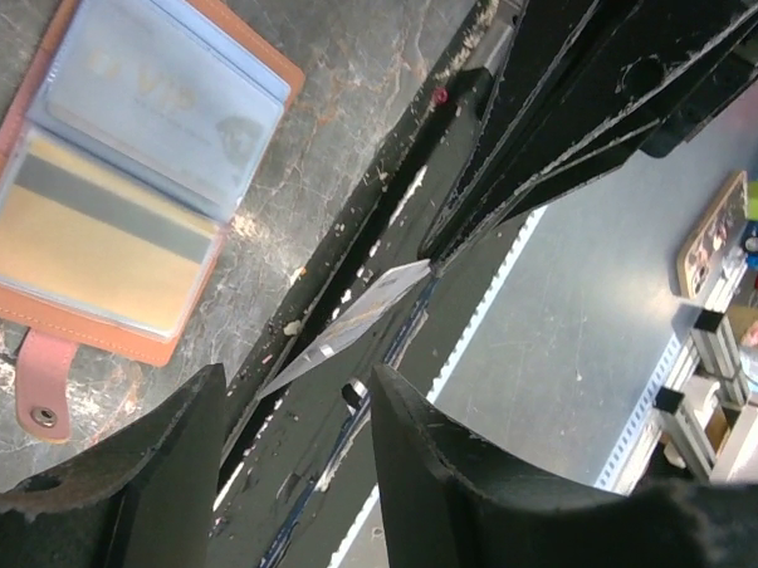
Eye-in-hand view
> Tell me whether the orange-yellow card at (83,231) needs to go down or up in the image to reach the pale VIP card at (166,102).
up
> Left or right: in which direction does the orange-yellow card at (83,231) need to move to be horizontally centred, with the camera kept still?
right
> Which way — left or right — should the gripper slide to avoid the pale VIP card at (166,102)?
right
